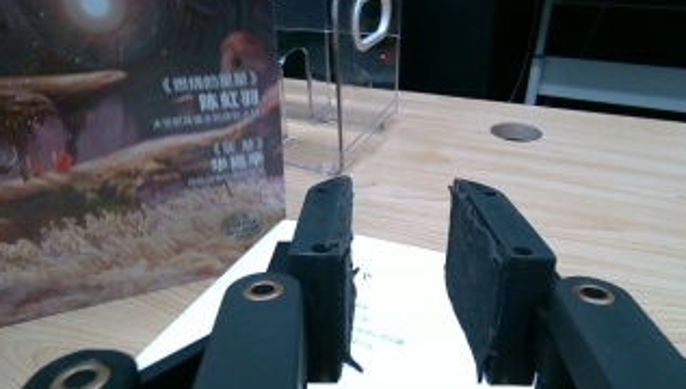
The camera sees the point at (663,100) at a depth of 1.620m.
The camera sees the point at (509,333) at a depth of 0.076m.
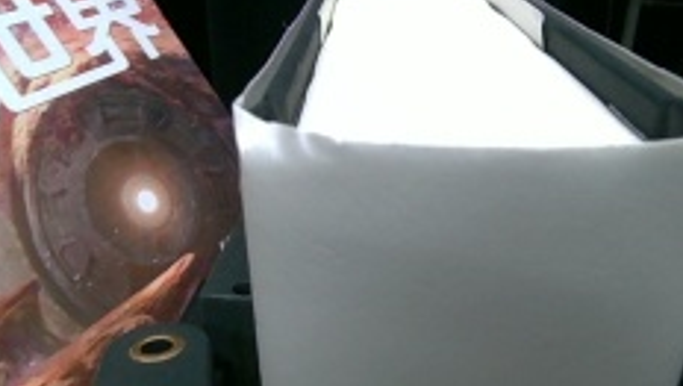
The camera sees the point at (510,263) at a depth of 0.052m.
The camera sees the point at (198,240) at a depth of 0.261m.
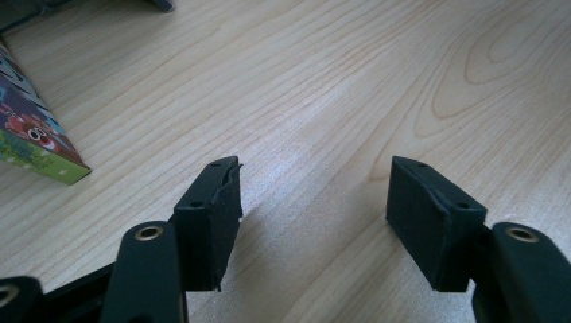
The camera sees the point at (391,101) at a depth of 0.138m.
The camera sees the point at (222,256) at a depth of 0.077m.
